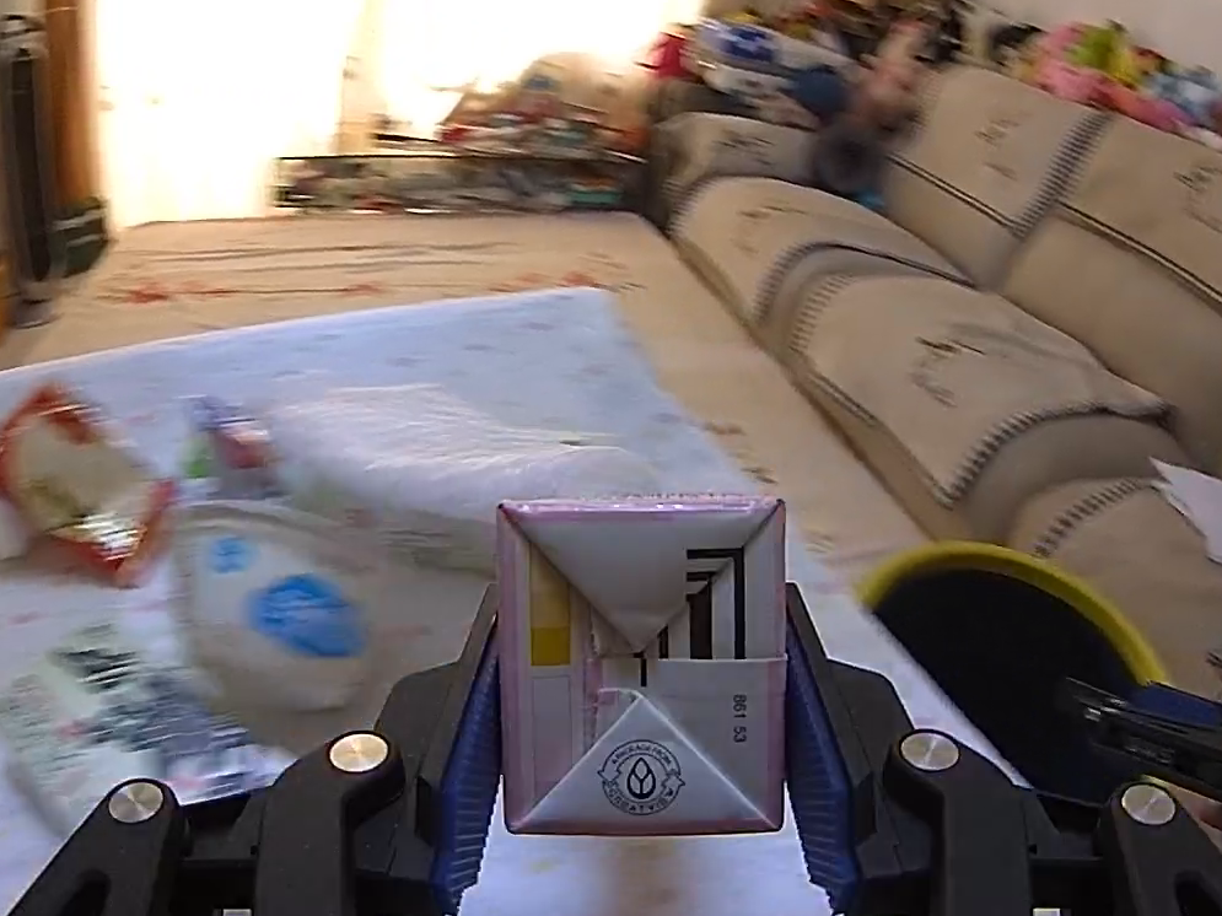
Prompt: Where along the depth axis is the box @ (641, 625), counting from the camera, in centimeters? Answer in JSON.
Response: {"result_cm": 9.5}

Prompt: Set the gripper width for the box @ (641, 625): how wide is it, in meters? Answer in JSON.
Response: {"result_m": 0.036}

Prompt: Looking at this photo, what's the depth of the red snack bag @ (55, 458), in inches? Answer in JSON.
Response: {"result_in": 11.1}

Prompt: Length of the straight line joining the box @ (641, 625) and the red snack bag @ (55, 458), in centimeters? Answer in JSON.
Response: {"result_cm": 33.0}

